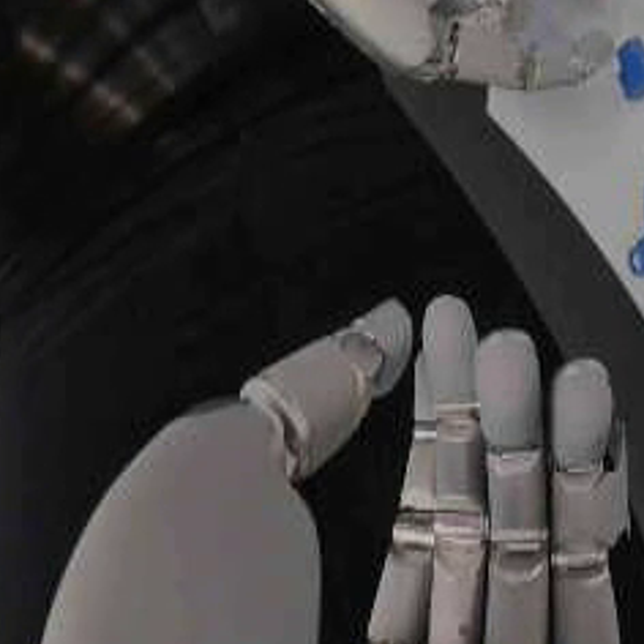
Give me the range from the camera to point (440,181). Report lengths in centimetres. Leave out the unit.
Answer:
88.3
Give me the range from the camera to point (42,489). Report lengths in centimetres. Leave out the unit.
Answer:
86.2
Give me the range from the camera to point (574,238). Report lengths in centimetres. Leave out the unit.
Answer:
28.5
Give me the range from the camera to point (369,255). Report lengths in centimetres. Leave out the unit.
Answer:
84.3
